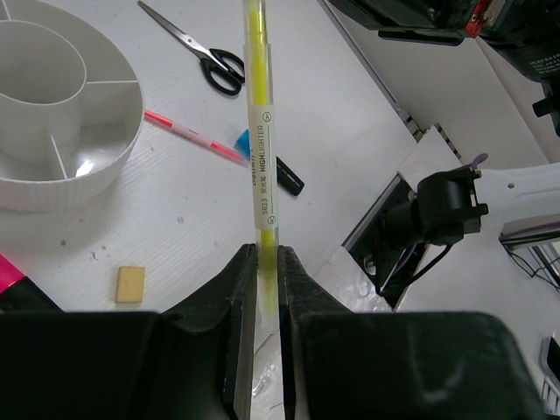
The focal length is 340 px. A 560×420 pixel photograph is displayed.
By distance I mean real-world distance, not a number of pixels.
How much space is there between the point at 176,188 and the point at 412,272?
15.24 inches

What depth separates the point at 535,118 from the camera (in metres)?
0.623

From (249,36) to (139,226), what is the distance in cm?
26.4

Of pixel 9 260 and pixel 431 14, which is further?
pixel 9 260

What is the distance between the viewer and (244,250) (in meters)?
0.136

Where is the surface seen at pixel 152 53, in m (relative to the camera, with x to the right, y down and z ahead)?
(-0.153, -0.190, 0.401)

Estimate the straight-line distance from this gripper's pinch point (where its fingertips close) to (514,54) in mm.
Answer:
167

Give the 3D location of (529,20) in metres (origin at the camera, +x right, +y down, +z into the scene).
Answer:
(0.114, -0.089, 0.156)

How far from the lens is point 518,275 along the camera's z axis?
732 millimetres

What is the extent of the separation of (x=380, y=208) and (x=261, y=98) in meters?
0.444

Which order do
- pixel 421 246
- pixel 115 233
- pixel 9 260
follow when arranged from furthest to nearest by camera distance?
pixel 421 246 > pixel 115 233 > pixel 9 260

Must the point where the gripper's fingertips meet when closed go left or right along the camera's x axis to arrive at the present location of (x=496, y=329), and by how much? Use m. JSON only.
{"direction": "right", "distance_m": 0.027}

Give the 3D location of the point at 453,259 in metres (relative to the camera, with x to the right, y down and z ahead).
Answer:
(0.310, 0.080, 0.617)

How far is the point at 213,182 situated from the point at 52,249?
0.564 feet

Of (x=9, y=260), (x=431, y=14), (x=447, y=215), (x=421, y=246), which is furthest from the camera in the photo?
(x=421, y=246)

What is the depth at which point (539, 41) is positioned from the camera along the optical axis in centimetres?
16.7

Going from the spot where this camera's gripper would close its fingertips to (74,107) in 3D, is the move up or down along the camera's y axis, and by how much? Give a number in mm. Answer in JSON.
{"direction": "up", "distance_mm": 92}

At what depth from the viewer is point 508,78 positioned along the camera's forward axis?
23.90 inches

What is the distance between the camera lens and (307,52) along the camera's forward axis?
55.7cm

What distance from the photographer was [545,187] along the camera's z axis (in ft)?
1.226

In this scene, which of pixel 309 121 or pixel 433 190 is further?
pixel 309 121

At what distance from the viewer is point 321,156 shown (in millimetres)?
507

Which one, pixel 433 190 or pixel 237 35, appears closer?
pixel 433 190

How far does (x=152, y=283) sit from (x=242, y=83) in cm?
28.2

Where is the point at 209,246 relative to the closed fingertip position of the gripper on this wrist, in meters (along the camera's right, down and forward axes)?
(-0.073, 0.018, 0.223)

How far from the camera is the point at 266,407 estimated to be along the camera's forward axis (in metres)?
0.356

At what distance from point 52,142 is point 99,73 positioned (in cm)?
8.8
